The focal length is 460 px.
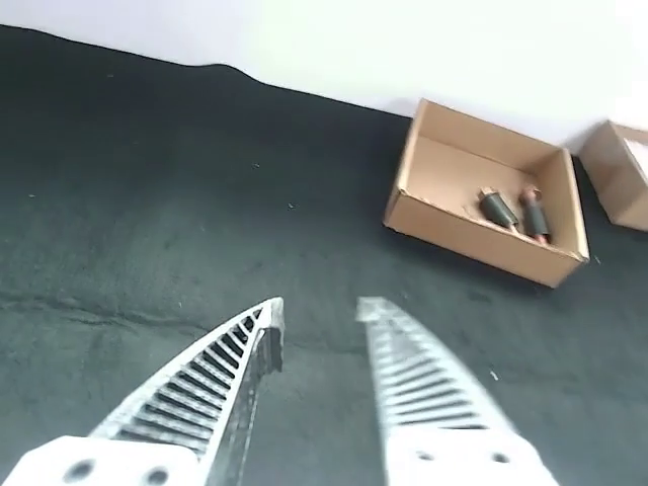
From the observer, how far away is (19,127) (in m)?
0.350

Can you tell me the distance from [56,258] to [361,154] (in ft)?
0.895

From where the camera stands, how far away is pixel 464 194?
1.414ft

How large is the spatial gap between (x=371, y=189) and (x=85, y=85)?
26.5cm

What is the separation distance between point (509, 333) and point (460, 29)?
0.275m

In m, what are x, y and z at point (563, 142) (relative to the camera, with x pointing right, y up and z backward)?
(0.275, 0.106, -0.513)

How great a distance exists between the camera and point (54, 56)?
0.419 m

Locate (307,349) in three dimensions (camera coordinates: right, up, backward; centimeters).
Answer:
(-0.6, -7.0, -28.6)

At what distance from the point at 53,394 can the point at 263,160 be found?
234 mm

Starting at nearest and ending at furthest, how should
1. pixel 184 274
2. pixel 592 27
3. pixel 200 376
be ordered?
1. pixel 200 376
2. pixel 184 274
3. pixel 592 27

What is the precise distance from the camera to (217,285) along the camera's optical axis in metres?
0.301

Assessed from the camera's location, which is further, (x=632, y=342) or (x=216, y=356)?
(x=632, y=342)

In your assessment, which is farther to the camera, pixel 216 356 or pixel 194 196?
pixel 194 196

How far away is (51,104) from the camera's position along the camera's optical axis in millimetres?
374

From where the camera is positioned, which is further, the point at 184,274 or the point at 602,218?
the point at 602,218

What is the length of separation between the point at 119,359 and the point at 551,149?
1.400ft

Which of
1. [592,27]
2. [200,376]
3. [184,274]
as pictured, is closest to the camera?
[200,376]

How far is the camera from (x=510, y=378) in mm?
315

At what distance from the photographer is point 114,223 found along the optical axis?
31.2 cm

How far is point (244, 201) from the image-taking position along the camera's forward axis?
356mm

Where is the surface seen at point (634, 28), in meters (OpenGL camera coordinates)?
(0.293, 0.192, -0.419)

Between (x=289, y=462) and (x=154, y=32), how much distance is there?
1.281 ft

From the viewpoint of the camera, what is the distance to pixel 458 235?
362mm
